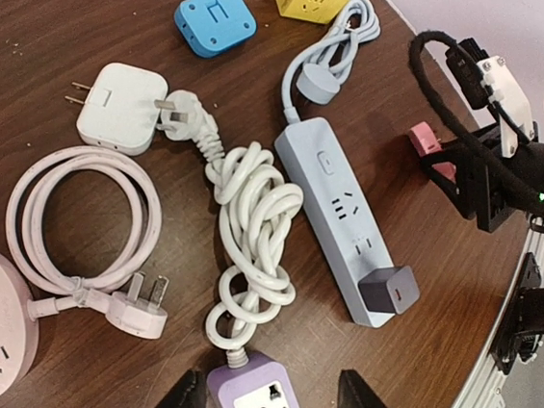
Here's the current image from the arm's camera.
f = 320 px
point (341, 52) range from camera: 0.314 m
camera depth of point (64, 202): 0.190 m
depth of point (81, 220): 0.193 m
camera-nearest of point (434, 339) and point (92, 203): point (92, 203)
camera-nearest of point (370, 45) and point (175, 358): point (175, 358)
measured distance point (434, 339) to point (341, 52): 0.318 m
